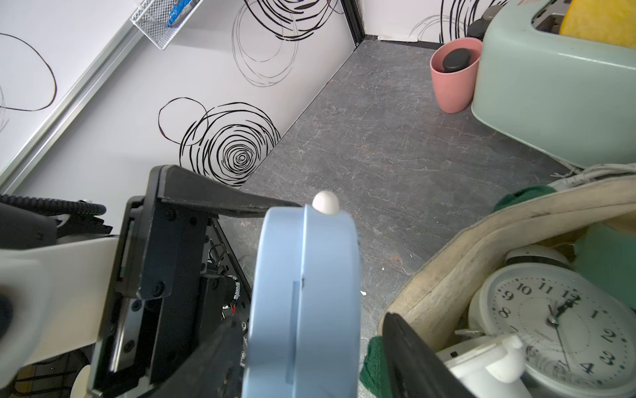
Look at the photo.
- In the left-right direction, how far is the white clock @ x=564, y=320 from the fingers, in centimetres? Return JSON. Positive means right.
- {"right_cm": 21.9}
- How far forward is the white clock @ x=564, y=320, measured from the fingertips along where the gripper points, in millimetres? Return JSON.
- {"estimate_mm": 68}
